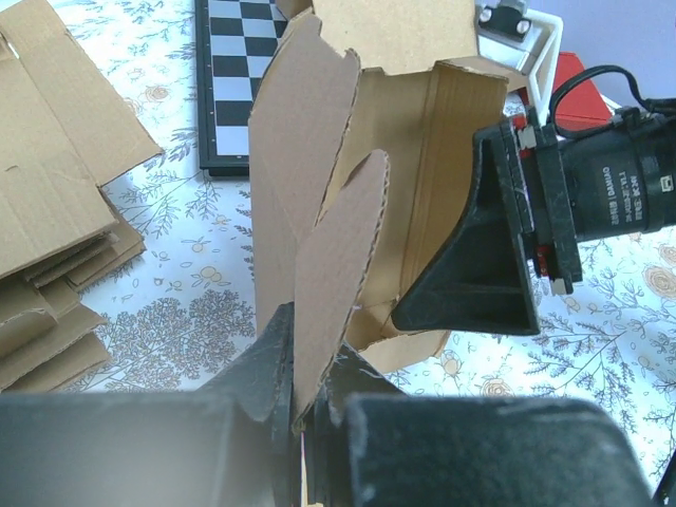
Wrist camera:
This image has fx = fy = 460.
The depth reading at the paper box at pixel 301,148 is 127 millimetres.
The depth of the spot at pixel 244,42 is 477 millimetres.
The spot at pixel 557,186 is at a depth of 219 millimetres.
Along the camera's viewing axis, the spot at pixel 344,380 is 83 millimetres out.
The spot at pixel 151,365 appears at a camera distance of 293 millimetres.
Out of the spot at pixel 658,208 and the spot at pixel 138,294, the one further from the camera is the spot at pixel 138,294.
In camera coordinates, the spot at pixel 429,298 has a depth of 249 millimetres.
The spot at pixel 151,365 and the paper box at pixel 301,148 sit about 226 millimetres from each other.
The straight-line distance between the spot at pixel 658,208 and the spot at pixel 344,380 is 209 millimetres.
